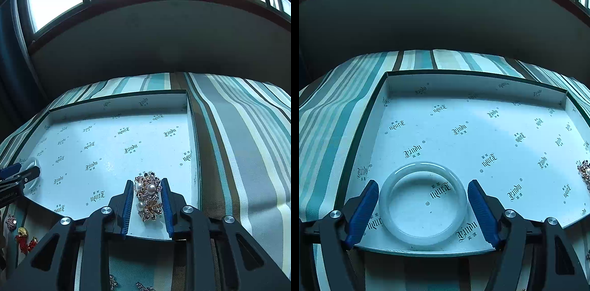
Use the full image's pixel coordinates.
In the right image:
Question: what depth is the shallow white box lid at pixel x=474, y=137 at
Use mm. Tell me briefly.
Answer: Close to 172 millimeters.

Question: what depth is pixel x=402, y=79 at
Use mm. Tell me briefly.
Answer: Close to 200 millimeters.

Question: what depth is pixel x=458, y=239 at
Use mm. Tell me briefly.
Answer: Close to 106 millimeters.

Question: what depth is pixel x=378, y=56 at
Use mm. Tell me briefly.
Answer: Close to 362 millimeters.

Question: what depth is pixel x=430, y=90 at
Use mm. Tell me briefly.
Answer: Close to 215 millimeters.

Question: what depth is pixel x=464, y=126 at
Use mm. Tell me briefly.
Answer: Close to 182 millimeters.

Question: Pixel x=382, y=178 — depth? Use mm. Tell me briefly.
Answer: About 132 millimeters from the camera.

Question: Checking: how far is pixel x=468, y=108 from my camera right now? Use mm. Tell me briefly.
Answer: Maybe 202 millimeters.

